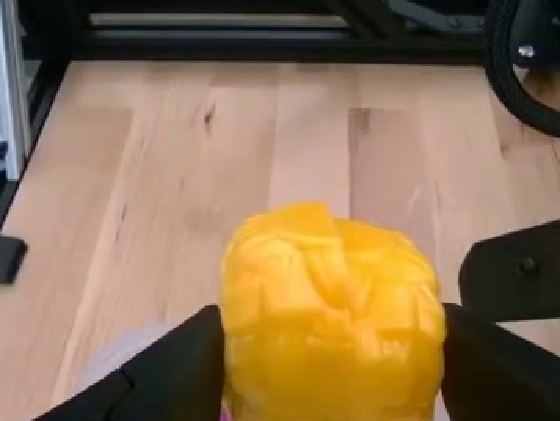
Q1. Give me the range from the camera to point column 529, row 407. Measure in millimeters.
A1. I'd say 71 mm.

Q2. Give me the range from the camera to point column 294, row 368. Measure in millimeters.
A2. I'd say 82 mm.

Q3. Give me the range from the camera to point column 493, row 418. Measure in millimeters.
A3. I'd say 81 mm.

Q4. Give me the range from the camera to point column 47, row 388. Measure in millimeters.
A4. I'd say 238 mm.

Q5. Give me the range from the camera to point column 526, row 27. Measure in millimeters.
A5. I'd say 329 mm.

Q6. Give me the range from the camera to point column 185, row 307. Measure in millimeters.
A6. I'd say 260 mm.

